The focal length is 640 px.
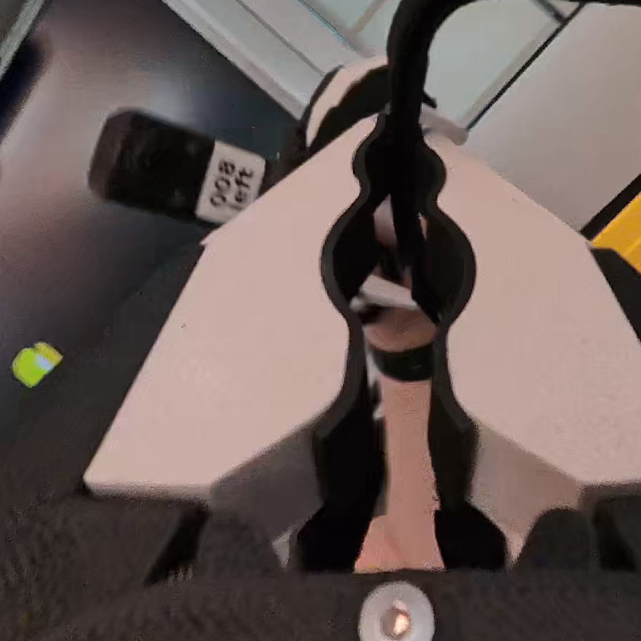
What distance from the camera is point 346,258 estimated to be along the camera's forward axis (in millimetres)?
100

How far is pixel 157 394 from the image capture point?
3.14 inches

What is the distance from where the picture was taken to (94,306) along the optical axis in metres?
1.946

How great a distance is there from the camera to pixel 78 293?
76.40 inches

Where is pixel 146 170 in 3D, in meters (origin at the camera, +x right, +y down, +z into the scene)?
(-0.080, -0.074, 0.308)

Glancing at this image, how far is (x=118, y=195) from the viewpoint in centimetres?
30.5

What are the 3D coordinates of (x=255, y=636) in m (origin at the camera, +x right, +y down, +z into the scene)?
(-0.004, 0.023, 0.057)

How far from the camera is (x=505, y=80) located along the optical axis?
2.690 metres

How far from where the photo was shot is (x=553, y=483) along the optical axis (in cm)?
6.7

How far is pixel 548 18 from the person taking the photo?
249.6 centimetres

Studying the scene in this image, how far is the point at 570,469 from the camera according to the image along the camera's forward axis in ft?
0.221
